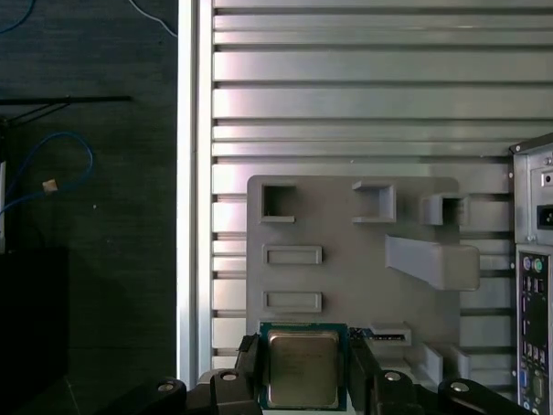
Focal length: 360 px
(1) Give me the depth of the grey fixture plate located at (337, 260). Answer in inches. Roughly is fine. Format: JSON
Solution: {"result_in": 14}
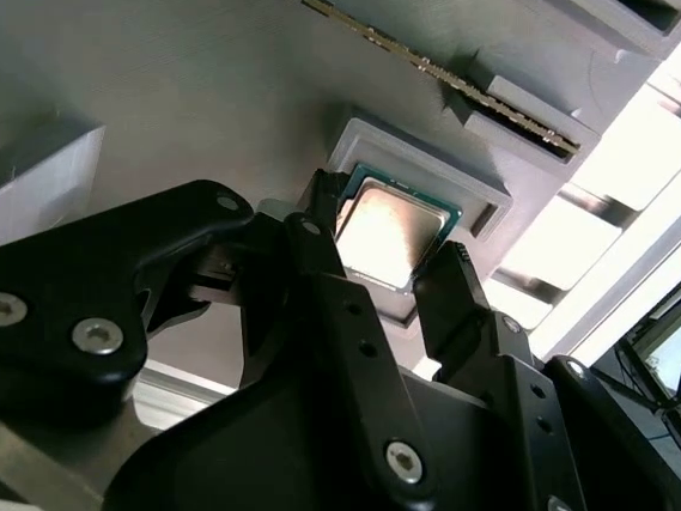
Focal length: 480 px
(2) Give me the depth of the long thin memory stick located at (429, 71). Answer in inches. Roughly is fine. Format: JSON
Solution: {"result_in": 5}
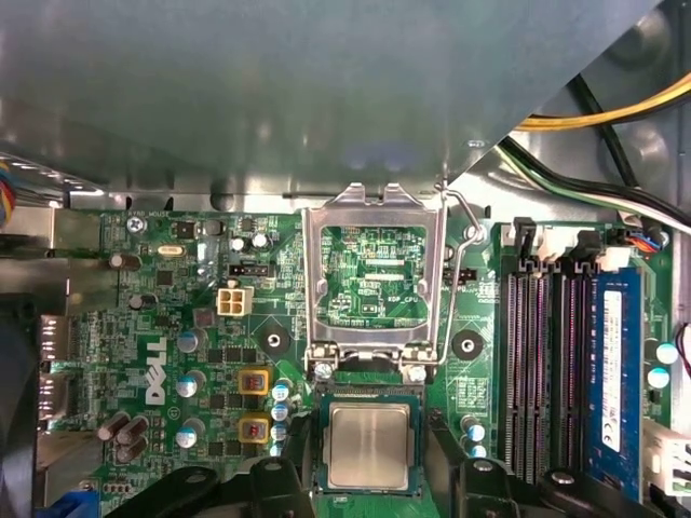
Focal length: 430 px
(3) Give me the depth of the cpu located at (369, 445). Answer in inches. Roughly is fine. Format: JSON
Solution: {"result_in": 6}
